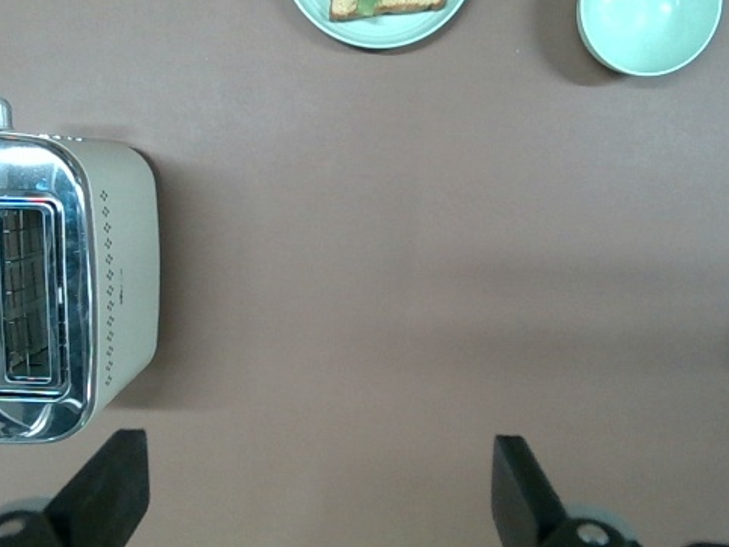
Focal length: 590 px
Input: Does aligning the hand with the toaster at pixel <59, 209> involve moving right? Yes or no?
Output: no
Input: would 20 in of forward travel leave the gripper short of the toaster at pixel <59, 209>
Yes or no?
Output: no
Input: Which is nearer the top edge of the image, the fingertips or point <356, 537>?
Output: the fingertips
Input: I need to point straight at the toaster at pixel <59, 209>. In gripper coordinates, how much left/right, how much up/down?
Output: 8.6 in to the left, 2.5 in up
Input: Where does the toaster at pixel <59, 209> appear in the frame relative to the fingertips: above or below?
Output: above
